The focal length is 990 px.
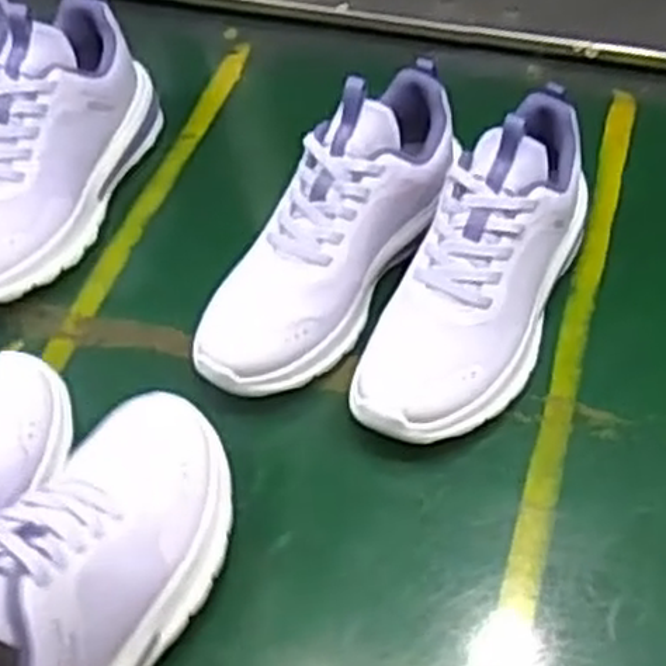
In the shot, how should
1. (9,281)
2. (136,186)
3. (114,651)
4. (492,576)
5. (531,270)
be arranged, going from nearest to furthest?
(114,651) < (492,576) < (531,270) < (9,281) < (136,186)

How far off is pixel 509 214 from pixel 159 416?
249 mm

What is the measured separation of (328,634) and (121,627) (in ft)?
0.388

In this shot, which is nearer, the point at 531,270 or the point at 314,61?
the point at 531,270

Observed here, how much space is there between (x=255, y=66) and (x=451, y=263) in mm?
417

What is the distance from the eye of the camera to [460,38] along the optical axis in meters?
0.883

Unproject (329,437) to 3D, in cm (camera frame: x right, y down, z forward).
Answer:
(-0.1, 6.8, 64.4)

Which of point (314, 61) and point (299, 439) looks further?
point (314, 61)

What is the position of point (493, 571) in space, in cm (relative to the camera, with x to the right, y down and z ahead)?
(9.5, 14.1, 57.3)

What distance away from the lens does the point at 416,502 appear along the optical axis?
24.05 inches

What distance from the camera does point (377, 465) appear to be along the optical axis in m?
0.633

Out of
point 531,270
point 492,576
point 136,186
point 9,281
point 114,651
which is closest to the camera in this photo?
point 114,651

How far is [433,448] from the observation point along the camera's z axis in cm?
63.7

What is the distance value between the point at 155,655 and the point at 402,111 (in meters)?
0.402

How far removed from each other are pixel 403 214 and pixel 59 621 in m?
0.348

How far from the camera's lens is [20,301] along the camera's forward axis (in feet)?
2.471

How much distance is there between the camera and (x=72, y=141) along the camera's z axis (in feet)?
2.478

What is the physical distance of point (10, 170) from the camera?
29.15 inches

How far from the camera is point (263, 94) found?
967 millimetres

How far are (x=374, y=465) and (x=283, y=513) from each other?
68 mm

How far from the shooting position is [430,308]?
2.042 ft

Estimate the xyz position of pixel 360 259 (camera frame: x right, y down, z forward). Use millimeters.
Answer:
(20, -49, 666)

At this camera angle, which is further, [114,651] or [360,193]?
[360,193]
